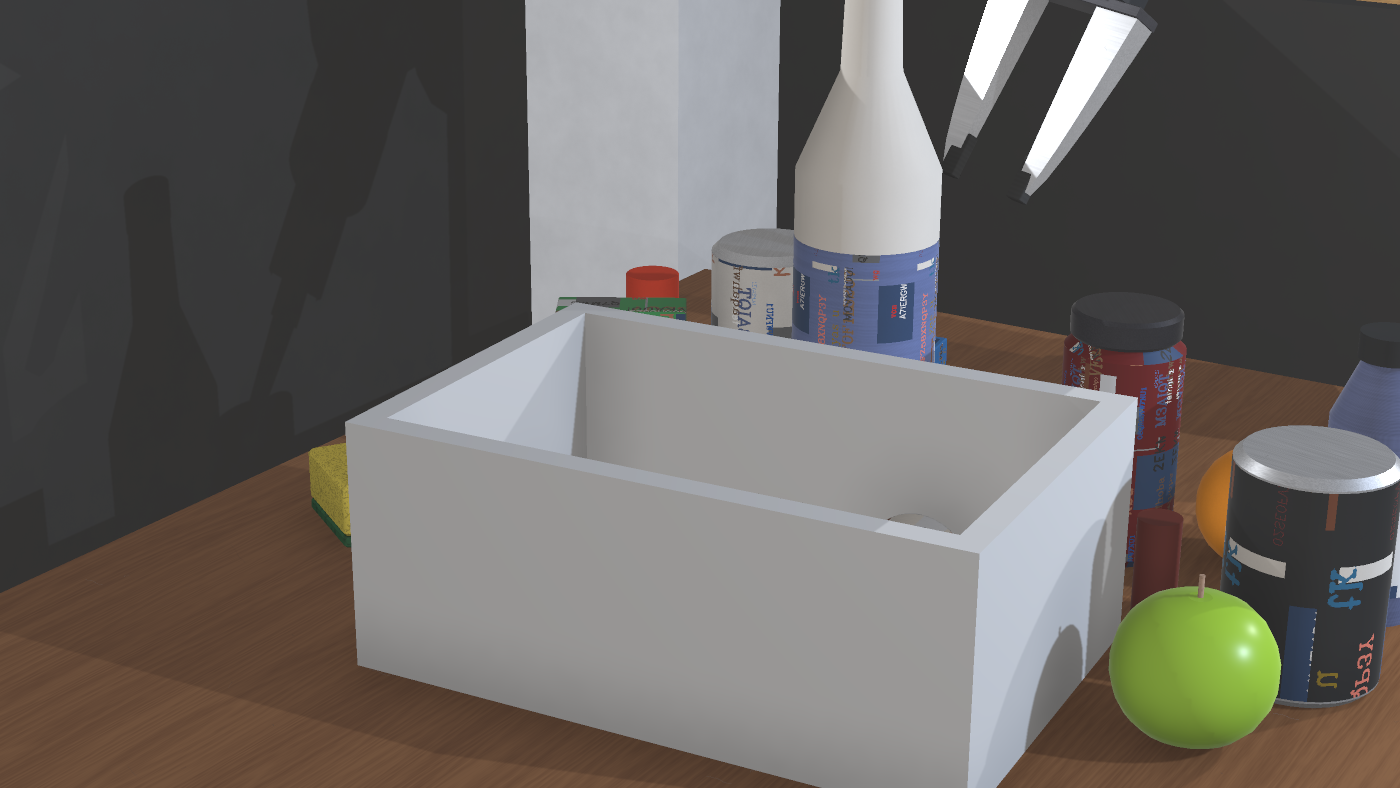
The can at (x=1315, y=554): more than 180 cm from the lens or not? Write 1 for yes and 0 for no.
0

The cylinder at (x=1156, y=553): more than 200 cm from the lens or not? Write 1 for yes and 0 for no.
0

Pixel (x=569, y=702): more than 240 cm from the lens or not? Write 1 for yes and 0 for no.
0

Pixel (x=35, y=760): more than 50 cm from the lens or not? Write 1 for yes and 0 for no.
1

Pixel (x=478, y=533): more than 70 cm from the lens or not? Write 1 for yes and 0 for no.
1

